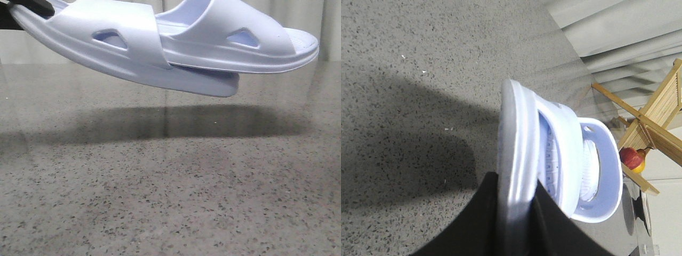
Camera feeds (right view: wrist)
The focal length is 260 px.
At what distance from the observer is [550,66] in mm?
589

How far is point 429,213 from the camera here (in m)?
0.24

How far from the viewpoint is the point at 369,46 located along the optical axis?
214 millimetres

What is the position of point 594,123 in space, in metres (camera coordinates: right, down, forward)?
(0.074, 0.006, 0.235)

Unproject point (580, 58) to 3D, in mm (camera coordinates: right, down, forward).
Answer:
(222, -190, 850)

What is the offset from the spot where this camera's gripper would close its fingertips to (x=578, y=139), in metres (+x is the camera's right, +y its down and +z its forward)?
(0.042, -0.019, 0.050)

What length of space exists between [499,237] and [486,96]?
0.874 ft

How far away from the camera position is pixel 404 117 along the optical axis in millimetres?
232

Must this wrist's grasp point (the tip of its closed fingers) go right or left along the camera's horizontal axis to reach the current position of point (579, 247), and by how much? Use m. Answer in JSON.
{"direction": "right", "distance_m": 0.017}

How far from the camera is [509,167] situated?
9.7 cm

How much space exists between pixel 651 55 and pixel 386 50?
864 millimetres

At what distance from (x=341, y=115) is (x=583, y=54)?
2.481 ft

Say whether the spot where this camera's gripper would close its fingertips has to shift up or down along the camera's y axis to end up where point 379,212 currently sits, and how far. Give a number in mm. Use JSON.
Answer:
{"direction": "down", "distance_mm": 38}

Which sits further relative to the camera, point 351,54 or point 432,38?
point 432,38

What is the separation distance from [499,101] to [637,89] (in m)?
0.89

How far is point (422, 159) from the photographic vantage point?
9.47 inches

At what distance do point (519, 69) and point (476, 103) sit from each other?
5.90 inches

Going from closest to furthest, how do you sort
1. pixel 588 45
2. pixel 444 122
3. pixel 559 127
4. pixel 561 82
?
pixel 559 127 → pixel 444 122 → pixel 561 82 → pixel 588 45

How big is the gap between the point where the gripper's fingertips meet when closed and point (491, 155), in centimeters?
22.0

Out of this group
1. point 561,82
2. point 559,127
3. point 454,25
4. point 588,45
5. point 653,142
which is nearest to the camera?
point 559,127

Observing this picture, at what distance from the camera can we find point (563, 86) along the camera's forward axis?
64.3 centimetres

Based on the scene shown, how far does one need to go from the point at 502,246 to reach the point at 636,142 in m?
0.93

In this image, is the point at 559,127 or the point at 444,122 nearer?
the point at 559,127

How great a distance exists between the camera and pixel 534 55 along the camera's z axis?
0.52 meters

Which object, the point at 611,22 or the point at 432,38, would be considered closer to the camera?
the point at 432,38

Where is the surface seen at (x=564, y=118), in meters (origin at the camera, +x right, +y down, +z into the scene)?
(0.032, 0.001, 0.160)

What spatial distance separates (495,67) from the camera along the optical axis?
0.38m
